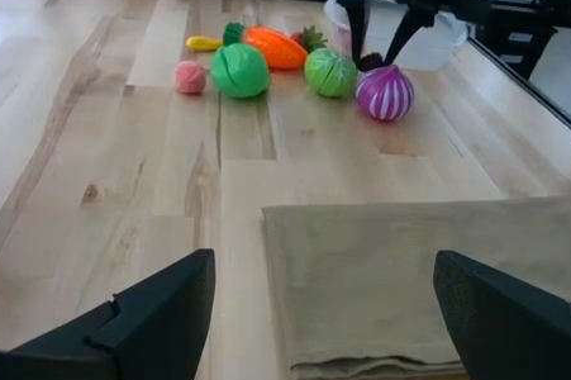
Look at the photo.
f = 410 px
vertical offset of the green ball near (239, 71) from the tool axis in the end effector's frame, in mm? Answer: up 35
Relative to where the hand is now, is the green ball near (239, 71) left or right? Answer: left
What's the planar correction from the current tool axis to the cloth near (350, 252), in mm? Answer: right 26, down 63
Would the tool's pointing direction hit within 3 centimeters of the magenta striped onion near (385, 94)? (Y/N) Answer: N
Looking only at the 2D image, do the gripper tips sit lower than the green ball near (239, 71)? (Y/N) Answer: Y
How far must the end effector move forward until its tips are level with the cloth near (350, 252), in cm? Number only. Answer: 13
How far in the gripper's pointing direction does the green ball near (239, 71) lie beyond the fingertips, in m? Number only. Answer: 0.27
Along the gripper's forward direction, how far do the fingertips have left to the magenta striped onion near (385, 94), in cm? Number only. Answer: 27
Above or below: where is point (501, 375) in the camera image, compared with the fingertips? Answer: below
